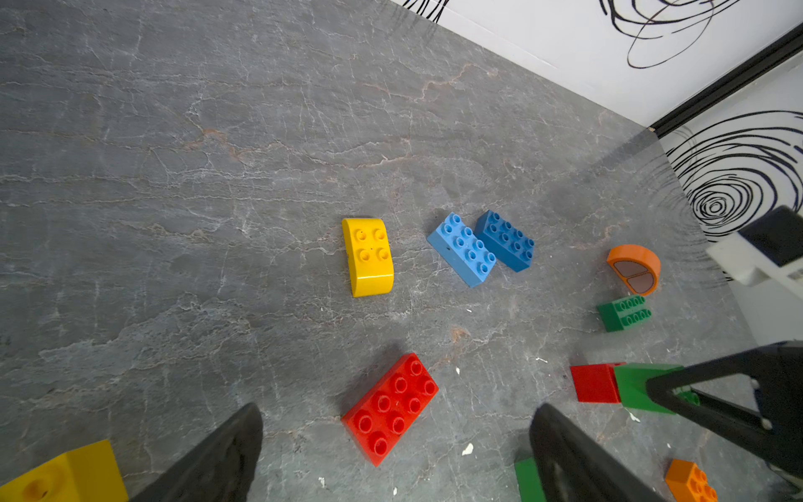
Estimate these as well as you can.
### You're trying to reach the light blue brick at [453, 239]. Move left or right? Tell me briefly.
Easy: right.

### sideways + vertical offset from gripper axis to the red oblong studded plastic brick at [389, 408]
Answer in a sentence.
Move the gripper 6 mm left and 79 mm down.

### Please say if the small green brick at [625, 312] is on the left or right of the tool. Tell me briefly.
Right.

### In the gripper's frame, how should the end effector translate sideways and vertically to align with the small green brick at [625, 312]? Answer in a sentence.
To center the small green brick at [625, 312] on the tool axis, the gripper moves 273 mm right and 121 mm down.

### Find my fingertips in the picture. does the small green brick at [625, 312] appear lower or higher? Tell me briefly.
In the picture, the small green brick at [625, 312] appears higher than the fingertips.

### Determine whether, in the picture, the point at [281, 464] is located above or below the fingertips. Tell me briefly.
In the picture, the point at [281, 464] is below the fingertips.

